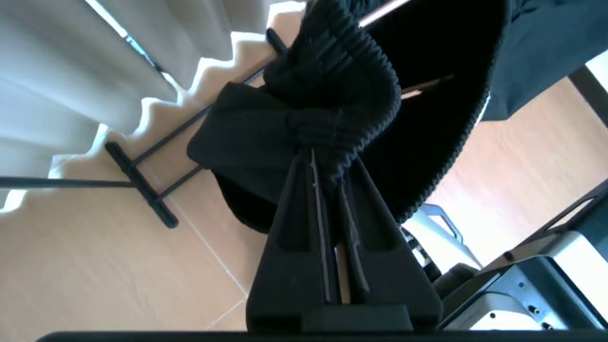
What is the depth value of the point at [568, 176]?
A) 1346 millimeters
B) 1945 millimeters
A)
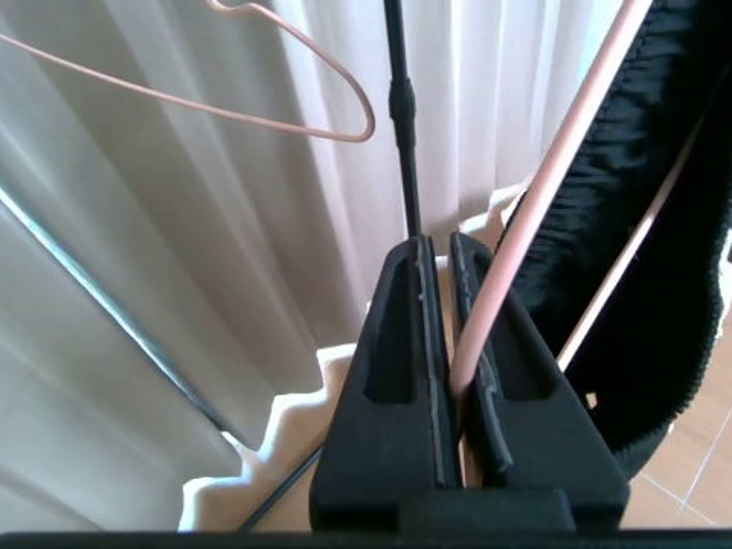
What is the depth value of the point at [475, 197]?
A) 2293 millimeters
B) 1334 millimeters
B)
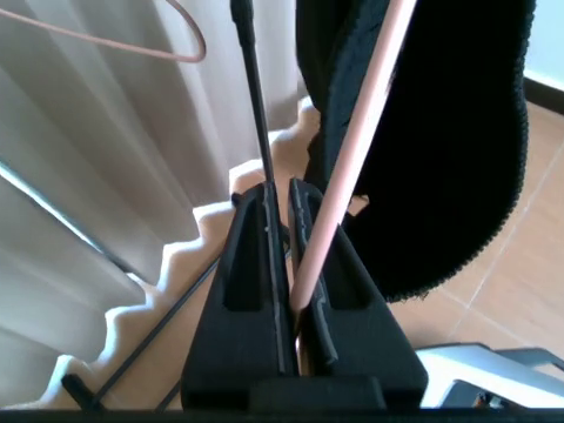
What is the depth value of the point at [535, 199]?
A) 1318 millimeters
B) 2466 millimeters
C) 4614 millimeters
A)
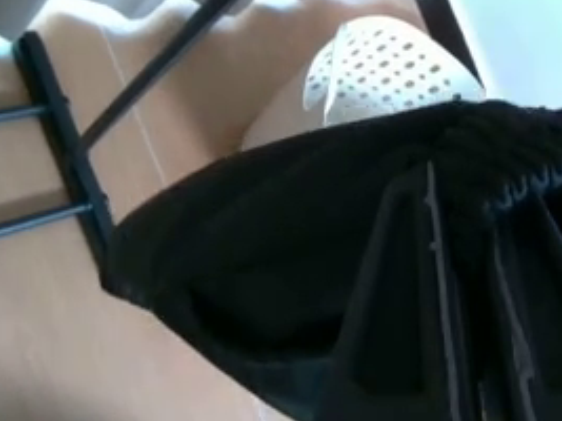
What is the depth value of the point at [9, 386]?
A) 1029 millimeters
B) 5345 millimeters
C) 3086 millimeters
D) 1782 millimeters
A)
